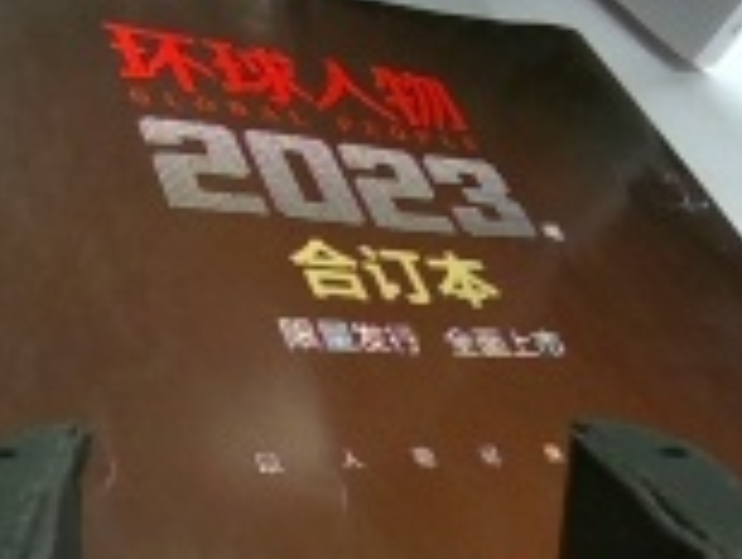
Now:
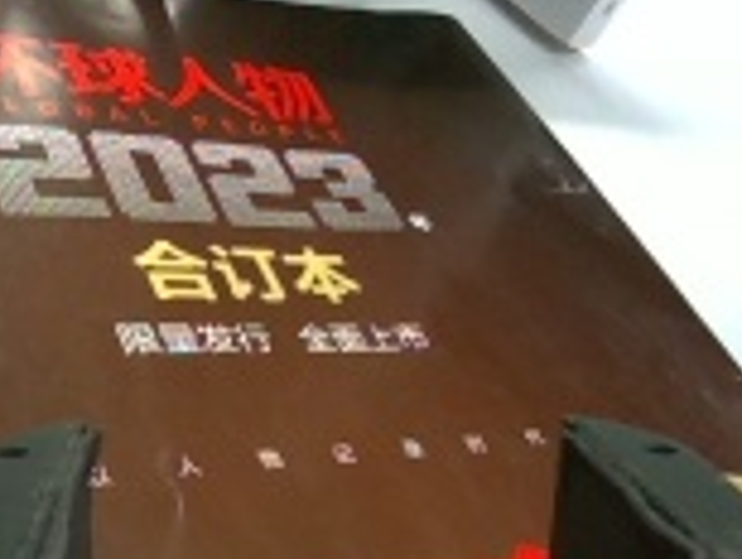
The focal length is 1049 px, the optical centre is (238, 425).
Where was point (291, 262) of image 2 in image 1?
[434, 266]
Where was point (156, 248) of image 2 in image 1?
[311, 246]
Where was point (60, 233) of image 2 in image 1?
[223, 228]
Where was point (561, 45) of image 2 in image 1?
[686, 64]
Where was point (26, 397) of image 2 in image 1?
[201, 383]
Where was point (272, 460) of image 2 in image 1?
[425, 458]
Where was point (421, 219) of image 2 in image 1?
[553, 228]
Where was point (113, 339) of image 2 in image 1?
[276, 334]
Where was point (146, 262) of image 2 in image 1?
[302, 260]
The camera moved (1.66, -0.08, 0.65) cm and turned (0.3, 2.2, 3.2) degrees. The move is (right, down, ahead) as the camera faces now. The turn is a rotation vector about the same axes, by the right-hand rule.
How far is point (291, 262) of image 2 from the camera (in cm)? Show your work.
Same point in image 1: (434, 266)
Lens distortion: small
Corrected for the turn = (434, 266) rotated by (-0.3, -2.2, -3.2) degrees = (384, 263)
Parallax in x = 384 - 291 = 93 px
Pixels from centre = 384 - 238 = 146 px
Depth = (focal length * move right - pixels from centre * move ahead) / parallax = (1049 * 1.66 - 146 * 0.65) / 93 = (1741.34 - 94.9) / 93 = 1646.44 / 93 = 17.7 cm
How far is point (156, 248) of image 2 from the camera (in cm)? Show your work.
Same point in image 1: (311, 246)
Lens distortion: small
Corrected for the turn = (311, 246) rotated by (-0.3, -2.2, -3.2) degrees = (261, 249)
Parallax in x = 261 - 156 = 105 px
Pixels from centre = 261 - 238 = 23 px
Depth = (focal length * move right - pixels from centre * move ahead) / parallax = (1049 * 1.66 - 23 * 0.65) / 105 = (1741.34 - 14.95) / 105 = 1726.39 / 105 = 16.4 cm
